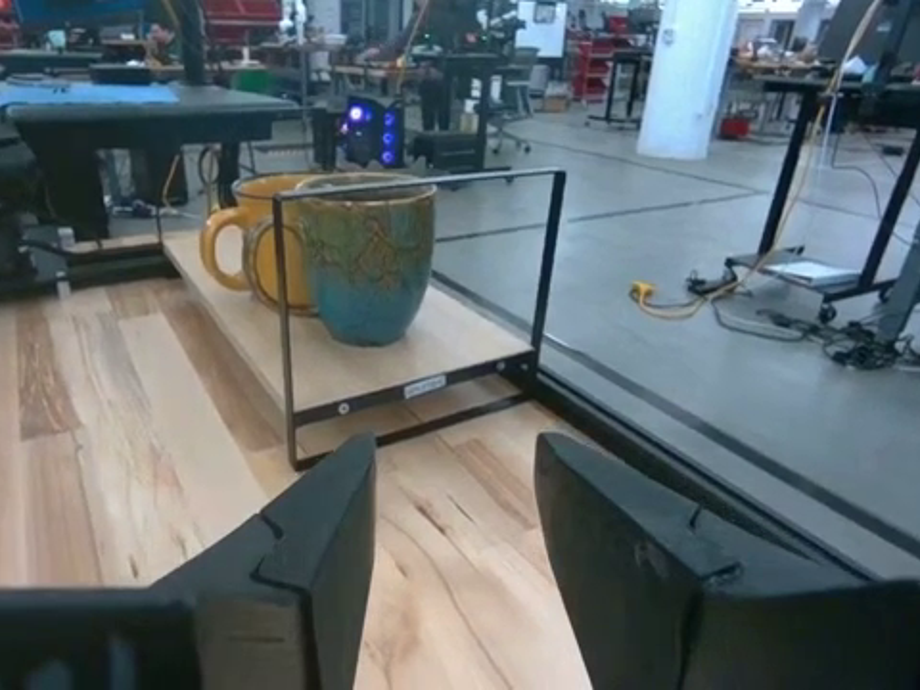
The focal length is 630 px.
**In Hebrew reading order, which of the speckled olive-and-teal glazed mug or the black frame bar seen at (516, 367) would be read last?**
The speckled olive-and-teal glazed mug.

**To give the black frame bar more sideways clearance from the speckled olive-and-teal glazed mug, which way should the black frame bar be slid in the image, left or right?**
Right.

